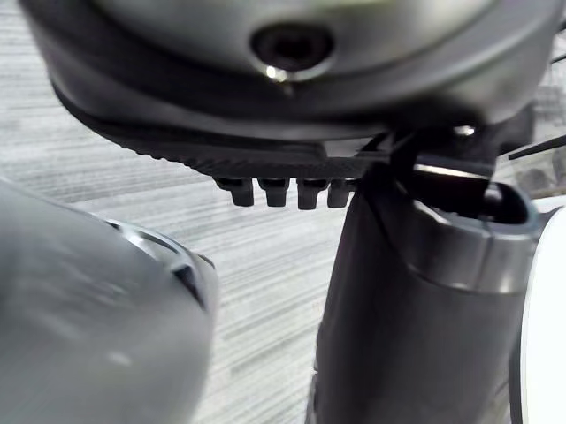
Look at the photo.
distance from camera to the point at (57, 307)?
20.0 centimetres
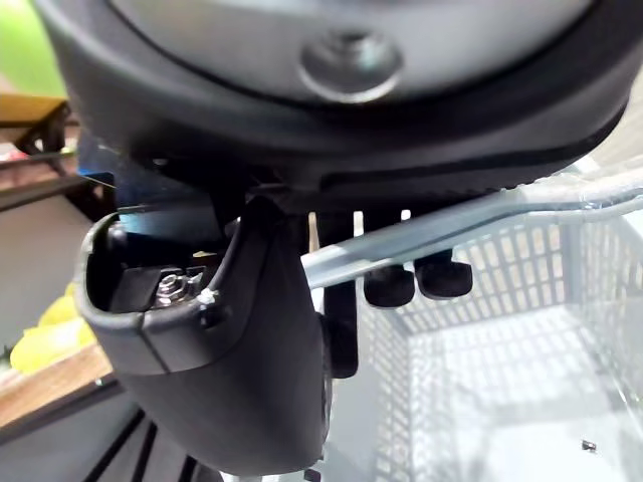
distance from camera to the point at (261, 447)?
6.9 centimetres
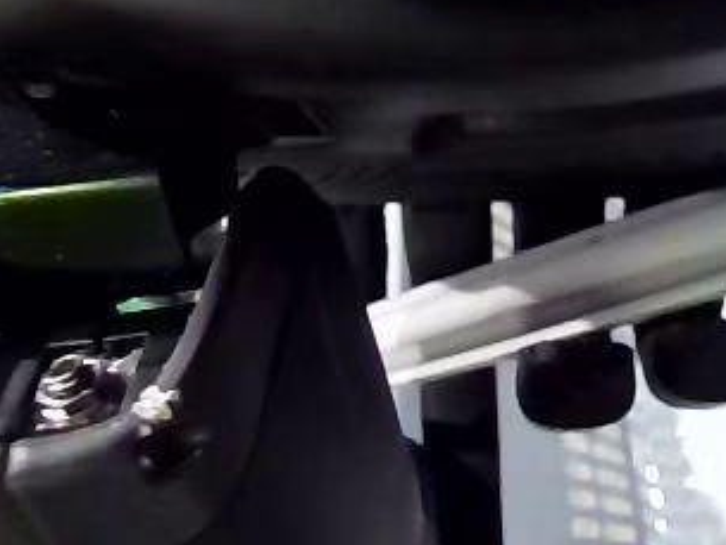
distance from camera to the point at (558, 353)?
12.3 centimetres
